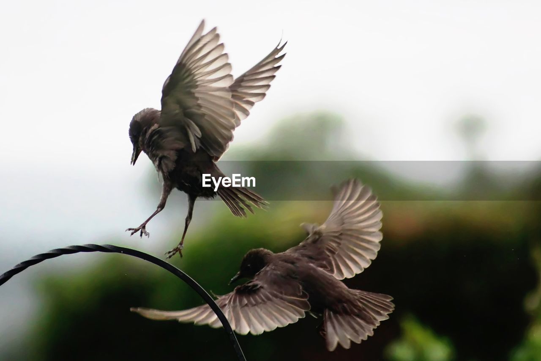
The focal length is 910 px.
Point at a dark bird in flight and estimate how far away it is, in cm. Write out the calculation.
Location: (309, 277)
Edge pixels: (146, 316), (380, 238)
Size in the image = sqrt((380 - 146)^2 + (316 - 238)^2) = 247 px
Physical size: about 22.0 cm
Depth = focal length * physical size / size in the image = 910 * 22.0 / 247 = 81.1 cm
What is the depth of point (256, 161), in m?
1.032
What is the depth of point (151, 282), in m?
0.969
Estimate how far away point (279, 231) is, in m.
1.006
